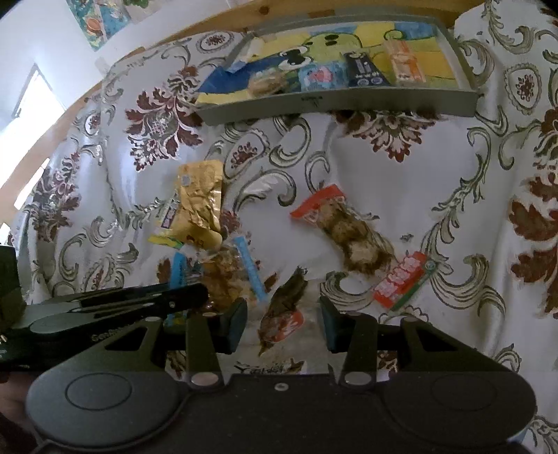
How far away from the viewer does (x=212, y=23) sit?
39.7 cm

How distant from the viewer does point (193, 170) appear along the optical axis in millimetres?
289

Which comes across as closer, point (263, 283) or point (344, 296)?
point (344, 296)

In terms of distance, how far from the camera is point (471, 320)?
0.14 metres

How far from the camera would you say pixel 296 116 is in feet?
1.00

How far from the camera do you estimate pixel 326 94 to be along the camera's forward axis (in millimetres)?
244

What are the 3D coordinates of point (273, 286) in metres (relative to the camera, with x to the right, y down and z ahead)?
(-0.008, 0.043, 0.242)

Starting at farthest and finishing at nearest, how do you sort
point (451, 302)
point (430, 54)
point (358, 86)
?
point (430, 54), point (358, 86), point (451, 302)

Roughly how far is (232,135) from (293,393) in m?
0.36

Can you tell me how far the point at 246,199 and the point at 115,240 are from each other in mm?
218

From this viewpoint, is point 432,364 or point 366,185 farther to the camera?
point 366,185

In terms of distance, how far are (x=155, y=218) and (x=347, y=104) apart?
28.6 centimetres

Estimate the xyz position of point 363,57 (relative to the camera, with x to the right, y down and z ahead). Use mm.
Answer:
(105, -237, 263)

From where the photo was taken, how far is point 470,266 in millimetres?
171

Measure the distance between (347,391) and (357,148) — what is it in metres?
0.25

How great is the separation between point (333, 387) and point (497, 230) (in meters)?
0.21

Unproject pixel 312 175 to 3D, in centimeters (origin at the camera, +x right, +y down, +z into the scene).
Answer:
(3.2, -6.9, 26.5)

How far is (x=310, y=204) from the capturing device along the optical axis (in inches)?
10.56

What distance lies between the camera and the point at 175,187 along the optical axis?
335mm

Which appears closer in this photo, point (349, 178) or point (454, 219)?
point (454, 219)

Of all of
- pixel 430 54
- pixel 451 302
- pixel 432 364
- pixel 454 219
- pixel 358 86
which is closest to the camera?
pixel 432 364

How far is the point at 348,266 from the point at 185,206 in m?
0.20

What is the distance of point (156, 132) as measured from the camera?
0.36 meters
